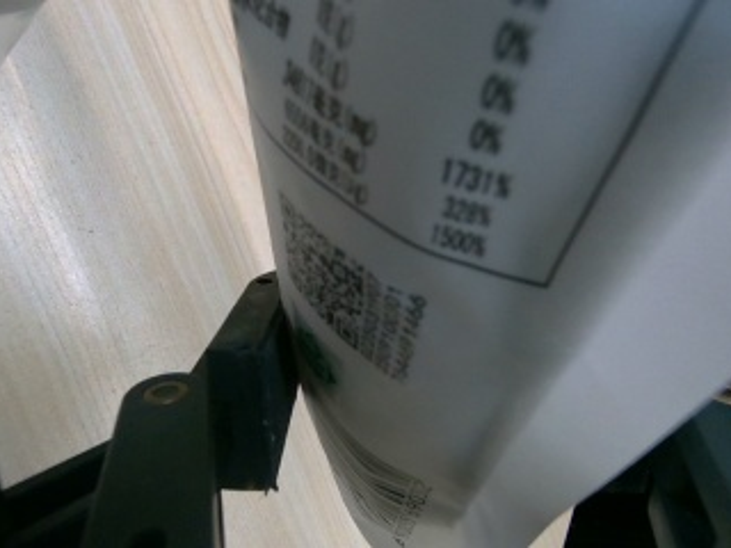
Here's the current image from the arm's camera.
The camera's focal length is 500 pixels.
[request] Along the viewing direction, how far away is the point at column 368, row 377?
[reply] 0.065m.
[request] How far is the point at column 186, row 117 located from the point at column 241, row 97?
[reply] Roughly 0.039m.
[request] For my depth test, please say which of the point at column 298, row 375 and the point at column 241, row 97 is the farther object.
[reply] It would be the point at column 241, row 97.
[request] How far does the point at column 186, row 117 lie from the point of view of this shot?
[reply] Roughly 0.217m from the viewpoint.
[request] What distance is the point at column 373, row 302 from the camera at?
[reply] It's 0.055m away.
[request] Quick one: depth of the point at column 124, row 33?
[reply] Somewhere near 0.203m.
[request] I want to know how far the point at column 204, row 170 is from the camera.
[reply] The point at column 204, row 170 sits about 0.218m away.
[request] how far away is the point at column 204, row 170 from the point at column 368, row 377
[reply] Around 0.179m, point to point.
